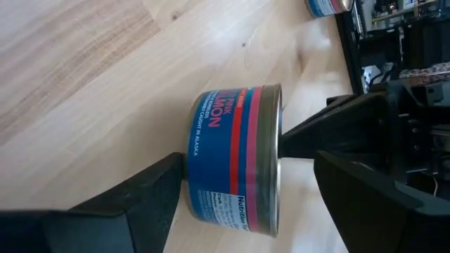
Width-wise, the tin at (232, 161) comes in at 4.3 cm.
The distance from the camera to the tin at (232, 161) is 10.1 cm.
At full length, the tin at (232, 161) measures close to 7.1 cm.
